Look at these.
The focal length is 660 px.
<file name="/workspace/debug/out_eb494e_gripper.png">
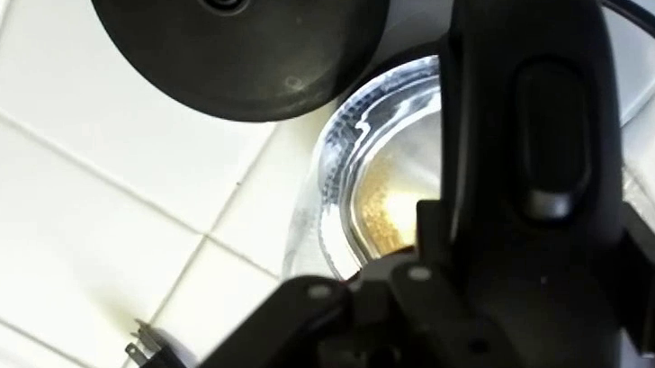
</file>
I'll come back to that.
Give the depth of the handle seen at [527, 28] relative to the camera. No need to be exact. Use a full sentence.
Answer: The distance between the lens and the handle seen at [527, 28] is 162 mm.
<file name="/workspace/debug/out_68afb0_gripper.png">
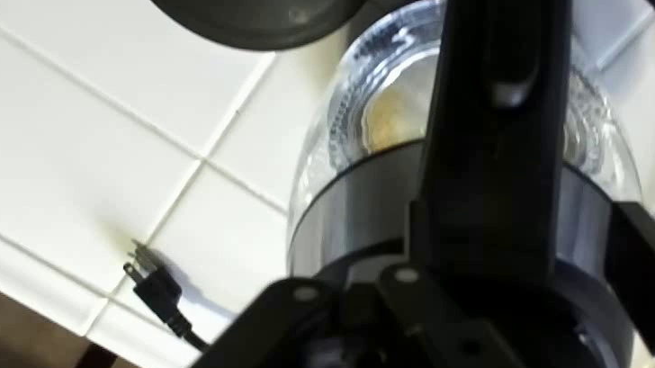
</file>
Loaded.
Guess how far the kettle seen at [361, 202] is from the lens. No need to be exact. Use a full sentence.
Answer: Measured from the camera, the kettle seen at [361, 202] is 209 mm away.
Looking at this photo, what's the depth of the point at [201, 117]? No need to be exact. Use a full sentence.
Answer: The photo places the point at [201, 117] at a depth of 432 mm.
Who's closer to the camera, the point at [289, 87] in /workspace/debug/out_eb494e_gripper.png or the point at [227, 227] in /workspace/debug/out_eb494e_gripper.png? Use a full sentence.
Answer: For the point at [289, 87] in /workspace/debug/out_eb494e_gripper.png versus the point at [227, 227] in /workspace/debug/out_eb494e_gripper.png, closer to the camera is the point at [289, 87] in /workspace/debug/out_eb494e_gripper.png.
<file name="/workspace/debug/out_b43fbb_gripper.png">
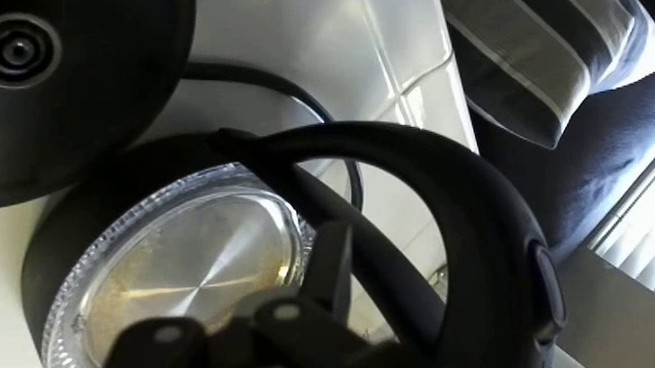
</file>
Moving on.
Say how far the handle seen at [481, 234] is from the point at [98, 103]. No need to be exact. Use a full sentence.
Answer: The distance of the handle seen at [481, 234] from the point at [98, 103] is about 162 mm.
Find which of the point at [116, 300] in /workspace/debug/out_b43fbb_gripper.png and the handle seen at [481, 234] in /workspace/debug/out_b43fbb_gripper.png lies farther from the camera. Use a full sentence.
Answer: Seen from the camera, of the point at [116, 300] in /workspace/debug/out_b43fbb_gripper.png and the handle seen at [481, 234] in /workspace/debug/out_b43fbb_gripper.png the further one is the point at [116, 300] in /workspace/debug/out_b43fbb_gripper.png.
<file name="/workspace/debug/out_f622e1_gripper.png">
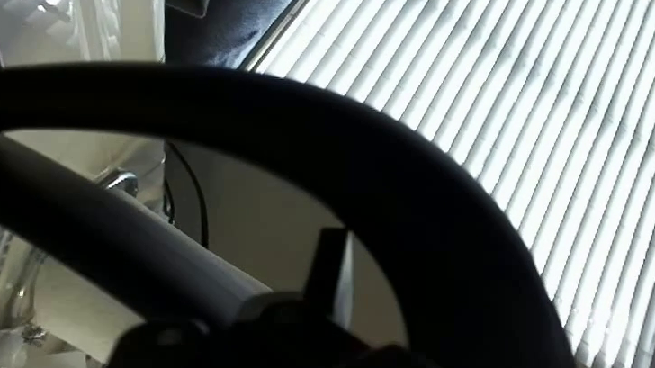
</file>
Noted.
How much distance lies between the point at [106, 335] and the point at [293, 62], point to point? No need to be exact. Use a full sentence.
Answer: A straight line from the point at [106, 335] to the point at [293, 62] would be 1095 mm long.
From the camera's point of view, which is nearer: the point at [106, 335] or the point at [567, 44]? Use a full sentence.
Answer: Of the point at [567, 44] and the point at [106, 335], the one nearer the lens is the point at [106, 335].
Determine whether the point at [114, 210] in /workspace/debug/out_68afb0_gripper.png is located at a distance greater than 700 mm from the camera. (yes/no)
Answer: no
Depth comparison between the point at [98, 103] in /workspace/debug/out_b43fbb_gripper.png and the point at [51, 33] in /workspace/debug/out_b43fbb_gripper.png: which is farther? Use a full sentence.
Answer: For the point at [98, 103] in /workspace/debug/out_b43fbb_gripper.png versus the point at [51, 33] in /workspace/debug/out_b43fbb_gripper.png, the deeper object is the point at [98, 103] in /workspace/debug/out_b43fbb_gripper.png.
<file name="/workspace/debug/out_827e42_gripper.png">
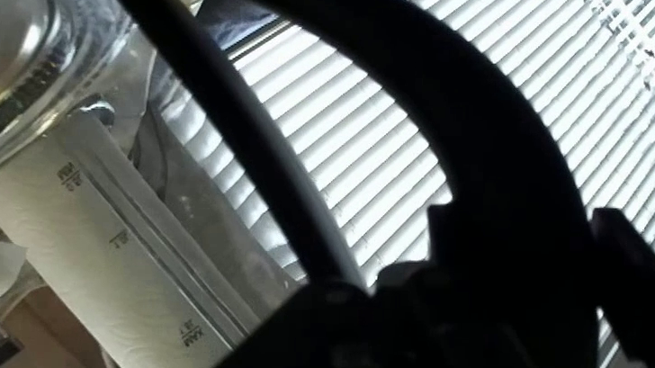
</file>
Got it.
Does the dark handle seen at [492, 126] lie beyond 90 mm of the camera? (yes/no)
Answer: yes
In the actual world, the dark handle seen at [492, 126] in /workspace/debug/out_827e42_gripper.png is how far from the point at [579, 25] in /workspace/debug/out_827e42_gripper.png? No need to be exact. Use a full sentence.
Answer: The estimated distance from the point at [579, 25] in /workspace/debug/out_827e42_gripper.png to the dark handle seen at [492, 126] in /workspace/debug/out_827e42_gripper.png is 1924 mm.
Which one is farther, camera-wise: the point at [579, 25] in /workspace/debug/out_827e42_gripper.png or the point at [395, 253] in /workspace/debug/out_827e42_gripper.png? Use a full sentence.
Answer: Looking at the point at [579, 25] in /workspace/debug/out_827e42_gripper.png and the point at [395, 253] in /workspace/debug/out_827e42_gripper.png, the one further back is the point at [579, 25] in /workspace/debug/out_827e42_gripper.png.
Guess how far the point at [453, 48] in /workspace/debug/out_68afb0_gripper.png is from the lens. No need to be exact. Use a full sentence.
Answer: The point at [453, 48] in /workspace/debug/out_68afb0_gripper.png has a depth from the camera of 192 mm.
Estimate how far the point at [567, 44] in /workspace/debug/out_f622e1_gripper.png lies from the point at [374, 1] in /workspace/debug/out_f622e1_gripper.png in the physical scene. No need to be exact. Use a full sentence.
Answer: Between the point at [374, 1] in /workspace/debug/out_f622e1_gripper.png and the point at [567, 44] in /workspace/debug/out_f622e1_gripper.png, the distance is 508 mm.
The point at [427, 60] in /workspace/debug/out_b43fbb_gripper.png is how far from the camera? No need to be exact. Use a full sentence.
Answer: The depth of the point at [427, 60] in /workspace/debug/out_b43fbb_gripper.png is 434 mm.
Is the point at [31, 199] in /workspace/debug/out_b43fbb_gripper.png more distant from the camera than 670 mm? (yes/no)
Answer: no
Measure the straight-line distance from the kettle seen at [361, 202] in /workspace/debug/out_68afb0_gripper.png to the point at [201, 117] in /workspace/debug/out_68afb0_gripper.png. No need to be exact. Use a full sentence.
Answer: The Euclidean distance from the kettle seen at [361, 202] in /workspace/debug/out_68afb0_gripper.png to the point at [201, 117] in /workspace/debug/out_68afb0_gripper.png measures 245 mm.
